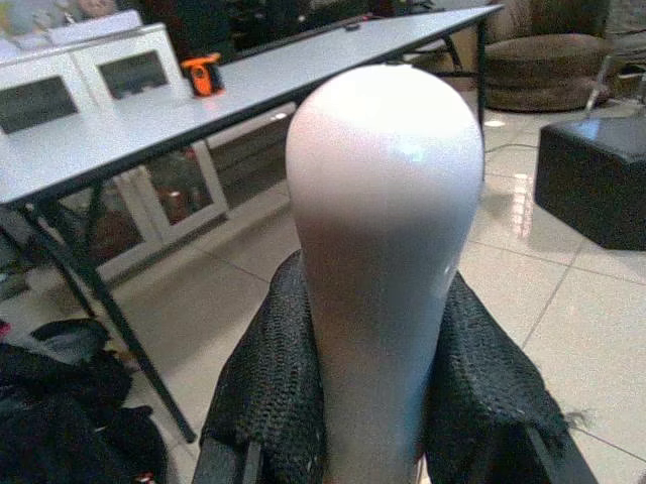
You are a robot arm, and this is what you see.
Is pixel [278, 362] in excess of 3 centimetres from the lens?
Yes
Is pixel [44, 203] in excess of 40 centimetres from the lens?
Yes
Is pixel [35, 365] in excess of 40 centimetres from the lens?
Yes
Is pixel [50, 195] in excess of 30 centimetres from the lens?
Yes
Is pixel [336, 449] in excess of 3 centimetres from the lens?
Yes
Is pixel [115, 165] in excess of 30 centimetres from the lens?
Yes
